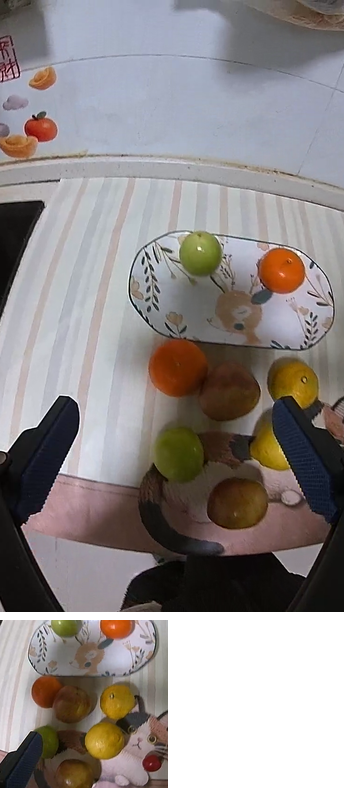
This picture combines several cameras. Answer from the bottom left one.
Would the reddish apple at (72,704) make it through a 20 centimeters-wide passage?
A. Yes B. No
A
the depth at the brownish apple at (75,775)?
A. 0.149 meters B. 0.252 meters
B
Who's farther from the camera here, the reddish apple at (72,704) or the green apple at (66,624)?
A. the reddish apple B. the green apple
B
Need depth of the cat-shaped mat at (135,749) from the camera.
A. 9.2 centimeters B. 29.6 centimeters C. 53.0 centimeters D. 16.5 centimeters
B
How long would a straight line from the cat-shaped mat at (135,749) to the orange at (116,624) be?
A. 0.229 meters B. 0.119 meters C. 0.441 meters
A
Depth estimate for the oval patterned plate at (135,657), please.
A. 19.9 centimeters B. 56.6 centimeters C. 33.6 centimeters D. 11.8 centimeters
C
